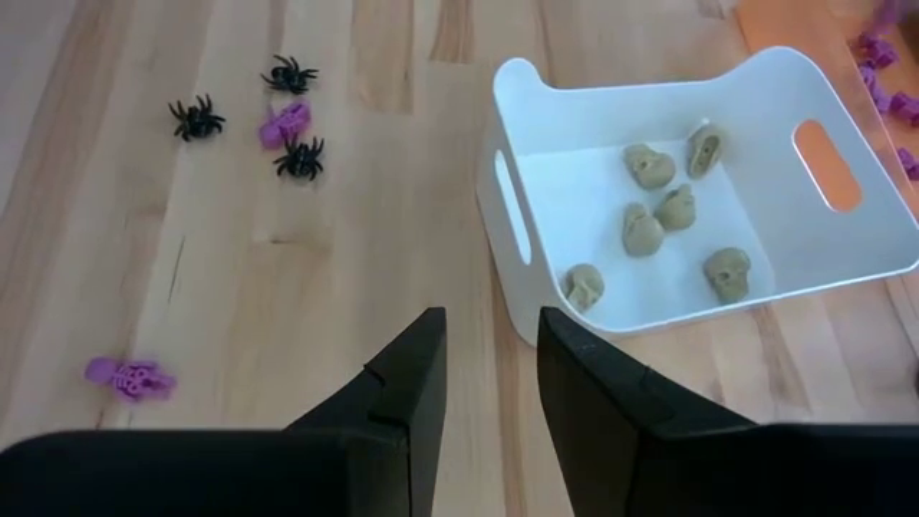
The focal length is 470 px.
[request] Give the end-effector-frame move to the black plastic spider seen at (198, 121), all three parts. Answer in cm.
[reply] left 16.0, up 3.4, forward 18.1
